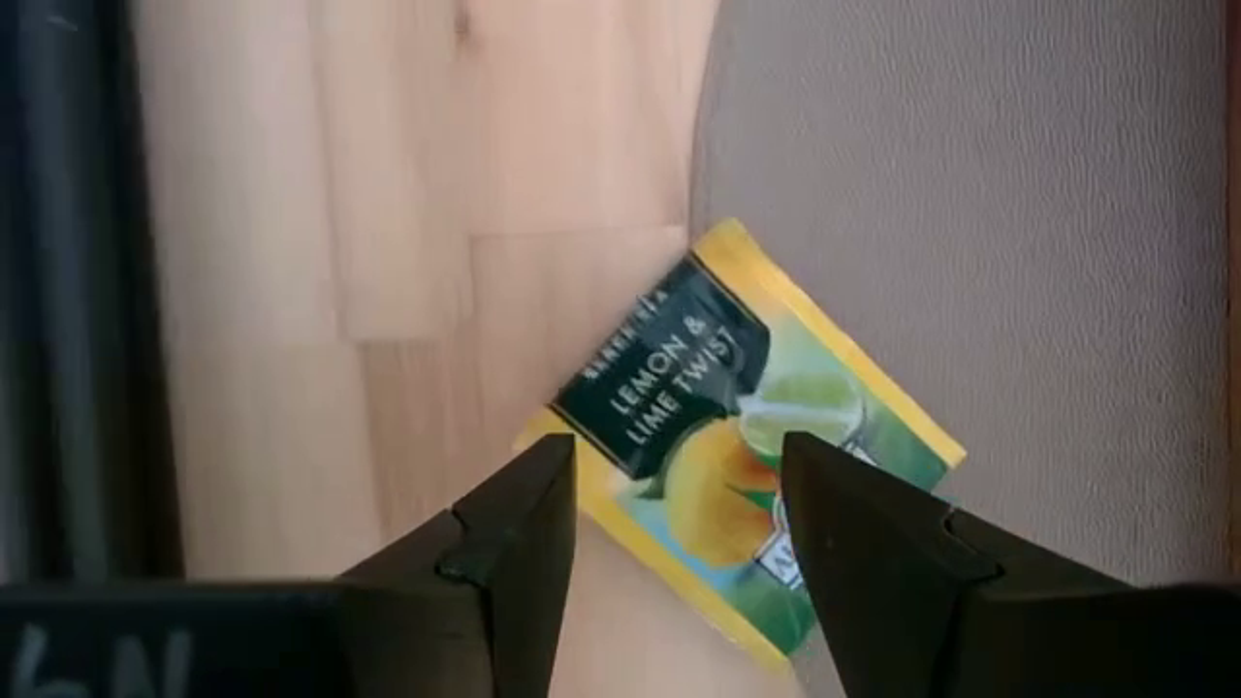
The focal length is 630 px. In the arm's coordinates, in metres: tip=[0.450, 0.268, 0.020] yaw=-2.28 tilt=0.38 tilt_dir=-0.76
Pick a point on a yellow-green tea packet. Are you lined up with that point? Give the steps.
Yellow-green tea packet: pixel (737, 427)
Where the gripper would land: (673, 450)
Offset right in the image ~ 0.013 m
Offset up in the image ~ 0.005 m
Image right, in the arm's axes = (cos(yaw), sin(yaw)) = (cos(-2.28), sin(-2.28)) = (-0.651, -0.759)
Image up, in the arm's axes = (-sin(yaw), cos(yaw)) = (0.759, -0.651)
Move = offset right * image right + offset up * image up = 0.013 * (-0.651, -0.759) + 0.005 * (0.759, -0.651) = (-0.005, -0.013) m
New position = tip + move = (0.450, 0.268) + (-0.005, -0.013) = (0.445, 0.255) m
Distance to move = sqrt((-0.005)**2 + (-0.013)**2) = 0.014 m
Lined up (within 0.02 m)? 0.014 < 0.02, so yes
